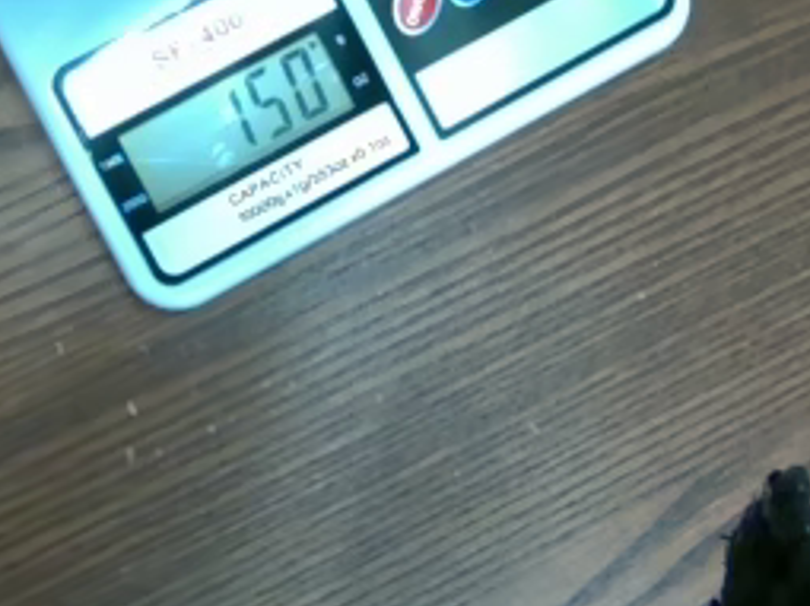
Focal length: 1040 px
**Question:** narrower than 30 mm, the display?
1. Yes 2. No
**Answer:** 1. Yes

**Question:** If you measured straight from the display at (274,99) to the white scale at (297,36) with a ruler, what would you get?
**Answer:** 15 mm

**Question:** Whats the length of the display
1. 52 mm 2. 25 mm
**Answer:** 1. 52 mm

